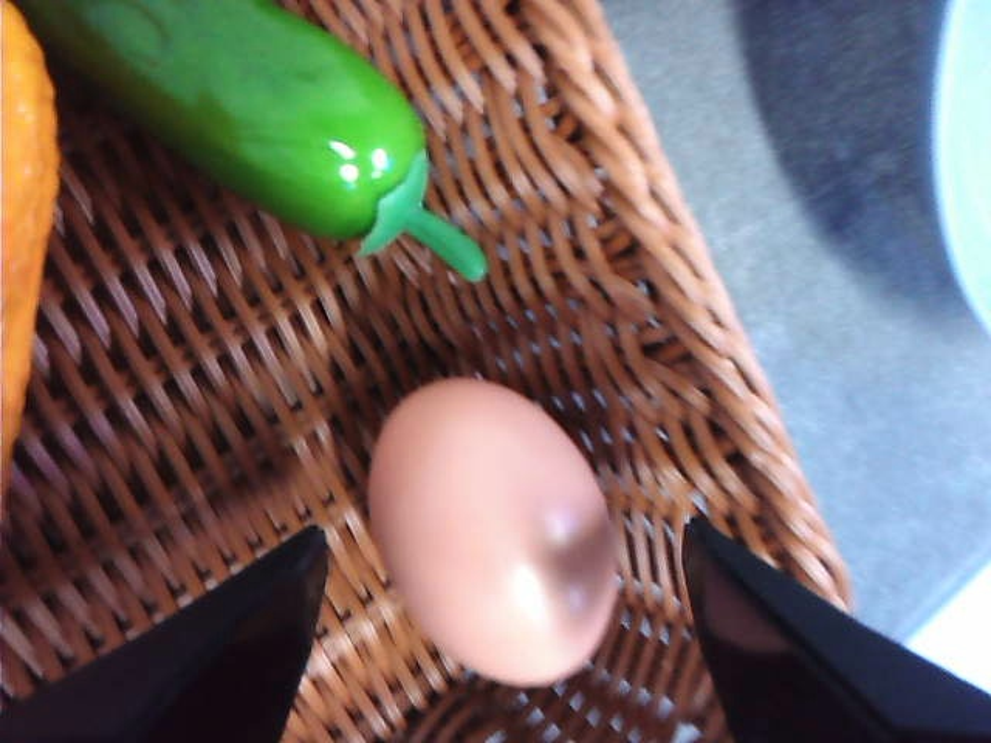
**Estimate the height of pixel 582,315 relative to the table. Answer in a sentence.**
It's 4.7 centimetres up.

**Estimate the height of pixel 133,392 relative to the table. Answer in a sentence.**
Its height is 1.6 centimetres.

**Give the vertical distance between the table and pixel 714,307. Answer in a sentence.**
It's 6.7 centimetres up.

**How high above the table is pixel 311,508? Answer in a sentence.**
It's 1.6 centimetres up.

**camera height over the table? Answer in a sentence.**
It's 16.9 centimetres up.

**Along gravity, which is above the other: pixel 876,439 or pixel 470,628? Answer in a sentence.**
Pixel 470,628 is higher.

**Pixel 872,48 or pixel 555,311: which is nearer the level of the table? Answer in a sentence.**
It's pixel 872,48.

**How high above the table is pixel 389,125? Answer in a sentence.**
It's 5.2 centimetres up.

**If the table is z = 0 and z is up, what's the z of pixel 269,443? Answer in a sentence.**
It's 1.6 centimetres up.

